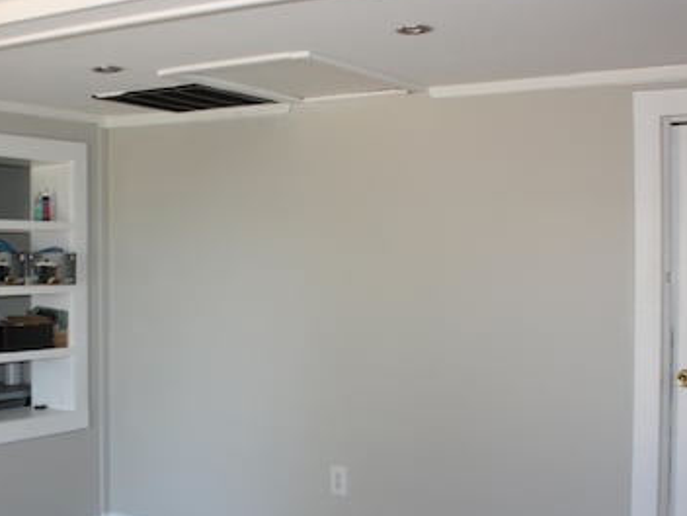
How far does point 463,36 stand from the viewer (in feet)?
10.1

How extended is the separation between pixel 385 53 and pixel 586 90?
922mm

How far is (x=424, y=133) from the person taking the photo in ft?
13.6

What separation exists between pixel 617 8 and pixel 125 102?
2.29 m

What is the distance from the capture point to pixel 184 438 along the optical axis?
4759 millimetres

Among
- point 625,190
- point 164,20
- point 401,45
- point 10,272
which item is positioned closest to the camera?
point 164,20

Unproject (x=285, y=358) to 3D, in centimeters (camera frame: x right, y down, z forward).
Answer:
(-26, 45, 447)

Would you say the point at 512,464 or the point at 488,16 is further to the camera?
the point at 512,464

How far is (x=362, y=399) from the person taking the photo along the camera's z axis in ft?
14.1

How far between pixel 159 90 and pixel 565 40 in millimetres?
1651

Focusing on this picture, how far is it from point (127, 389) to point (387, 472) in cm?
144

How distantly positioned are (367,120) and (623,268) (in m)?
1.19

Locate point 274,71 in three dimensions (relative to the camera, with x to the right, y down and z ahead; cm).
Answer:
(-25, -68, 360)

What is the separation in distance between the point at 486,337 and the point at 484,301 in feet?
0.46

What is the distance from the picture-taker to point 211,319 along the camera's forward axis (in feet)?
15.3

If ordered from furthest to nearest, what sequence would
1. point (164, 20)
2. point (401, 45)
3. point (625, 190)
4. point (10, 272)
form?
point (10, 272) → point (625, 190) → point (401, 45) → point (164, 20)

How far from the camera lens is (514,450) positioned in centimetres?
401

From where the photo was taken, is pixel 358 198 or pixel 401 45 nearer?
pixel 401 45

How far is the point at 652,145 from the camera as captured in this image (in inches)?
148

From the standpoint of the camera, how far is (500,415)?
4029 mm

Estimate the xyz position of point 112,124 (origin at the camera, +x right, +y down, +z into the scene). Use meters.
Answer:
(-1.16, -0.67, 4.90)

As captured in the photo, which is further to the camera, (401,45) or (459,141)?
(459,141)

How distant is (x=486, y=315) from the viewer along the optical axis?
4044 millimetres
